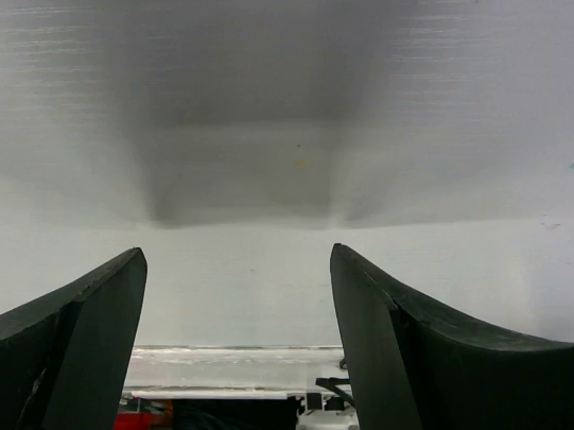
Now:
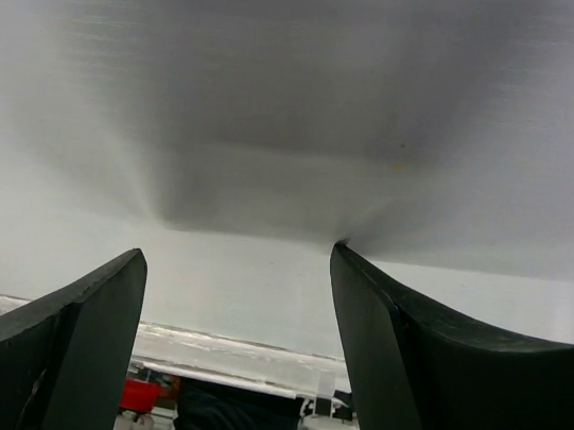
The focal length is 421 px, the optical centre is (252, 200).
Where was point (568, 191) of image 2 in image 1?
[435, 161]
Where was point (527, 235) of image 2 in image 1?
[422, 201]
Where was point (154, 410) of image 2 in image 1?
out of view
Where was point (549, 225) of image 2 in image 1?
[434, 191]
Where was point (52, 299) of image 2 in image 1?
on the gripper
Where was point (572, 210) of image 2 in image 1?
[445, 176]
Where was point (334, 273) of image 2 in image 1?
on the gripper
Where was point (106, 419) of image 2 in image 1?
on the gripper
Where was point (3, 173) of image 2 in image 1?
out of view
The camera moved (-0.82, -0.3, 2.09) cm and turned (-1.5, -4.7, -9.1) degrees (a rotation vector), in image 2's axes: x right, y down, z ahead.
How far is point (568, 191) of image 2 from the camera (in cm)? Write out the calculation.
Same point in image 1: (435, 161)
Lens distortion: small
Without the rotation = (435, 161) rotated by (1.5, 4.7, 9.1) degrees = (483, 182)
Disparity in x = 483 - 568 = -85 px
Pixels from centre = 483 - 252 = 231 px
Depth = (focal length × move right - pixels from centre × move ahead) / disparity = (421 × (-0.82) - 231 × 2.09) / (-85) = (-345.22 - 482.79) / (-85) = -828.01 / (-85) = 9.7 cm
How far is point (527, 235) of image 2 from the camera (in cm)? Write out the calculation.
Same point in image 1: (422, 201)
Lens distortion: small
Without the rotation = (422, 201) rotated by (1.5, 4.7, 9.1) degrees = (462, 221)
Disparity in x = 462 - 527 = -65 px
Pixels from centre = 462 - 252 = 210 px
Depth = (focal length × move right - pixels from centre × move ahead) / disparity = (421 × (-0.82) - 210 × 2.09) / (-65) = (-345.22 - 438.9) / (-65) = -784.12 / (-65) = 12.1 cm
